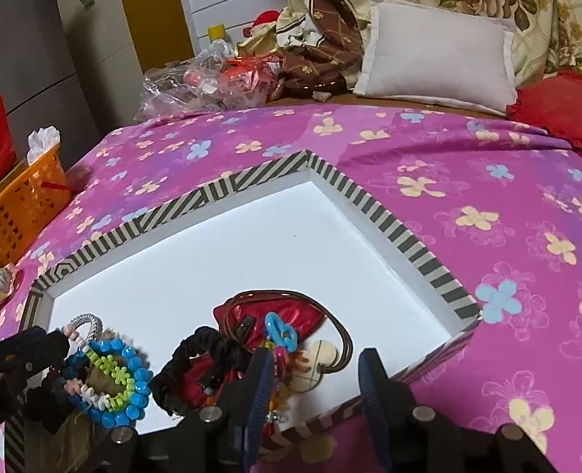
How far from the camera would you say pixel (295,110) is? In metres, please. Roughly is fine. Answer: 0.55 metres
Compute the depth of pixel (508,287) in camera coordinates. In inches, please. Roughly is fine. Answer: 7 inches
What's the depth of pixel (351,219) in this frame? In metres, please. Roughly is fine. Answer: 0.25 metres
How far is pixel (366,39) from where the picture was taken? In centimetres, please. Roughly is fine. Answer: 69 centimetres
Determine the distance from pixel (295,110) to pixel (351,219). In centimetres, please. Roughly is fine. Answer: 39 centimetres
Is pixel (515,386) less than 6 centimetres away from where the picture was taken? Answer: no
